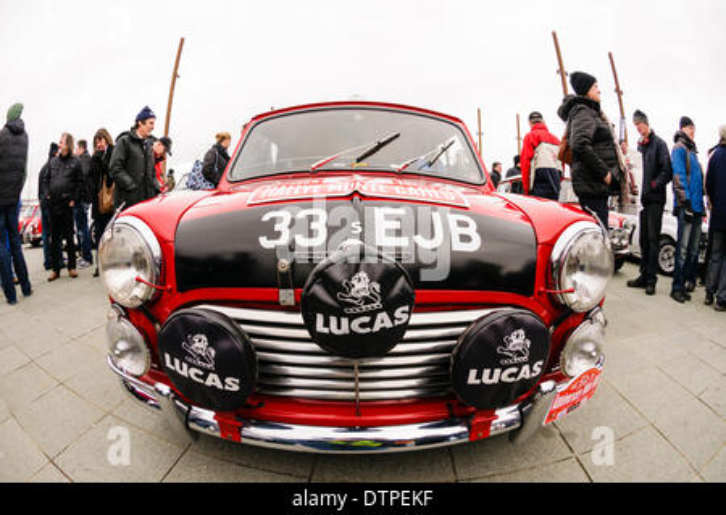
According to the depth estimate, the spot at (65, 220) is 4.2 meters from the camera.
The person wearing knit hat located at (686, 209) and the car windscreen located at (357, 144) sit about 3.0 meters from each other.
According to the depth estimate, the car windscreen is 2.0 meters from the camera.
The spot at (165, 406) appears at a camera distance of 1.3 meters.
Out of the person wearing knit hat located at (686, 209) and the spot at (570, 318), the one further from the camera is the person wearing knit hat located at (686, 209).
